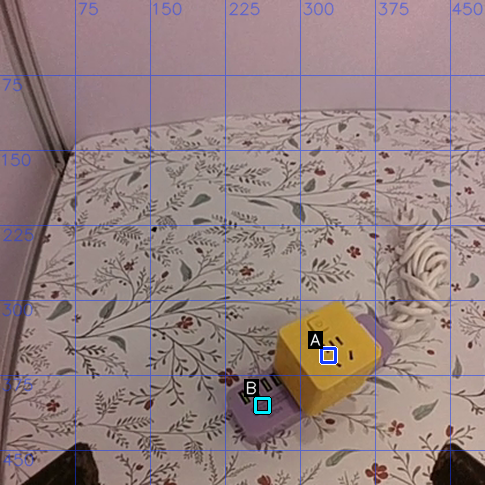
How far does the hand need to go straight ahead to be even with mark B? approximately 7.0 inches
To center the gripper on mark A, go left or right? right
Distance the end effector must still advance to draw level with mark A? approximately 6.5 inches
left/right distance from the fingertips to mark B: left: 0.1 inches
